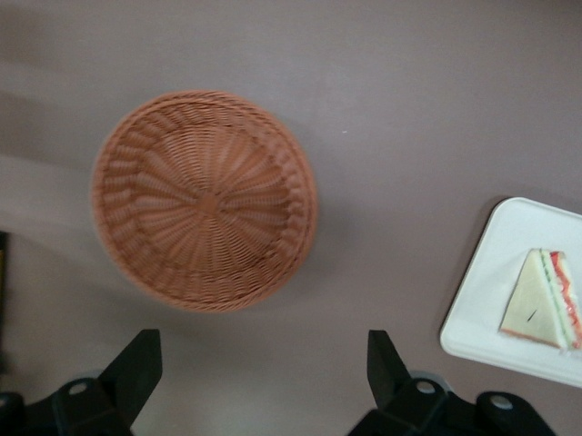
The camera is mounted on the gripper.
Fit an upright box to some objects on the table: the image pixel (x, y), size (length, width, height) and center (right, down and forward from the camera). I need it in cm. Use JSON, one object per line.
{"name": "brown wicker basket", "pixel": [206, 201], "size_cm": [28.2, 28.0, 5.6], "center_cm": [-11.1, -1.8, 48.3]}

